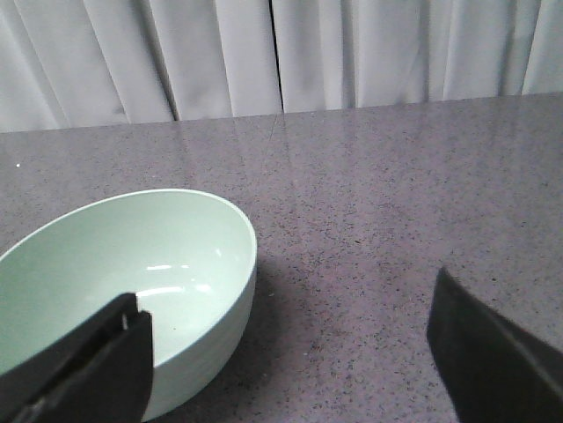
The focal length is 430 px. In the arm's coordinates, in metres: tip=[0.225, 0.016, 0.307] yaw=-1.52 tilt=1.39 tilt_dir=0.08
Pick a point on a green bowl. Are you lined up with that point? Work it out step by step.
Green bowl: pixel (115, 274)
Going straight down, the gripper lands: below the picture
Offset right in the picture: about -0.173 m
Offset up in the picture: about 0.216 m
Picture right, in the arm's axes = (cos(yaw), sin(yaw)) = (cos(-1.52), sin(-1.52)) = (0.051, -0.999)
Picture up, in the arm's axes = (-sin(yaw), cos(yaw)) = (0.999, 0.051)
Move = offset right * picture right + offset up * picture up = -0.173 * (0.051, -0.999) + 0.216 * (0.999, 0.051) = (0.207, 0.184) m
Goal = tip + move = (0.225, 0.016) + (0.207, 0.184) = (0.432, 0.200) m
Length of the move = sqrt(0.207^2 + 0.184^2) = 0.277 m
Lined up (within 0.02 m)? 0.277 >= 0.02, so no
